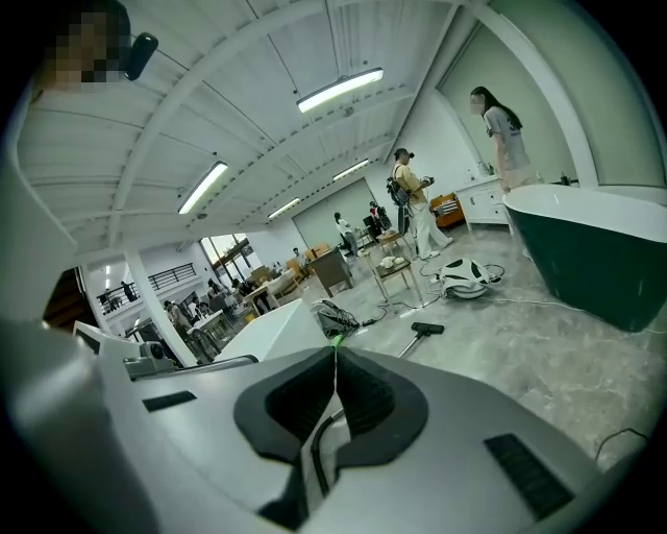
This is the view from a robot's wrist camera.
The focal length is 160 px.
The actual distance between the nozzle seen at (427, 330) and the spot at pixel (463, 203) is close to 7.9 ft.
The camera sees the spot at pixel (438, 142) at a depth of 7.8 ft.
From where the picture was taken, the nozzle seen at (427, 330) is about 3.4 ft away.
As the crow flies, the spot at pixel (228, 246) to the spot at pixel (294, 228) is 6.9 ft.
The distance between the lens and the spot at pixel (463, 203) is 7.0 ft.
Of the spot at pixel (224, 342) and the spot at pixel (294, 228), nearest the camera position is the spot at pixel (224, 342).
Straight-line distance, the spot at pixel (205, 274) to the spot at pixel (438, 142): 22.9 ft.
